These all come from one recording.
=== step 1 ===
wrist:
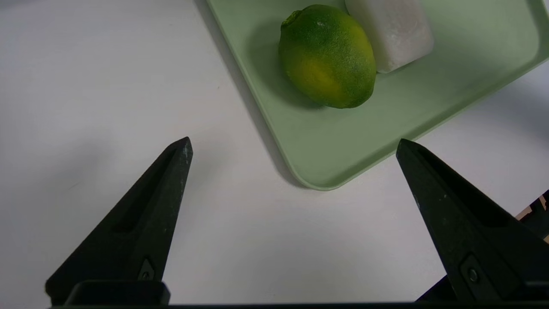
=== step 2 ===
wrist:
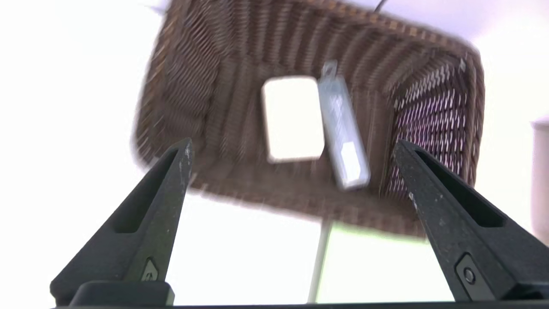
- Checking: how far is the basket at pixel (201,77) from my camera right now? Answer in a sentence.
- Its depth is about 0.302 m.
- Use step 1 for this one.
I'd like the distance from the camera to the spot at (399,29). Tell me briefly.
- Approximately 0.246 m.
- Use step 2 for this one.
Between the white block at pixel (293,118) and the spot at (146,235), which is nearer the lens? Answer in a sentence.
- The spot at (146,235) is the nearer one.
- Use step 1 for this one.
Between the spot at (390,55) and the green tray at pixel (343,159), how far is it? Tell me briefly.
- About 0.100 m.
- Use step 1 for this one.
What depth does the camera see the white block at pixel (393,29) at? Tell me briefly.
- Looks like 0.244 m.
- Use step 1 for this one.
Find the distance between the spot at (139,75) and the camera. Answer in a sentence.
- It's roughly 0.211 m from the lens.
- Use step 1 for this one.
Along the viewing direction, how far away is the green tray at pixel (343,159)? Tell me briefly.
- Looks like 0.252 m.
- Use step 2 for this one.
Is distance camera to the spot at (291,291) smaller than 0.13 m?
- No
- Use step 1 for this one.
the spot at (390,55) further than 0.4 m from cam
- No
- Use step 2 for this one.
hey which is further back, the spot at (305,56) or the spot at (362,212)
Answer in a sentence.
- The spot at (305,56) is farther.
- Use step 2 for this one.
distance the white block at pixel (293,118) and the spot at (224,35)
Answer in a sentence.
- I get 0.123 m.
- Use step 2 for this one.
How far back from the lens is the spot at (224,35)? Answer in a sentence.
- The depth is 0.317 m.
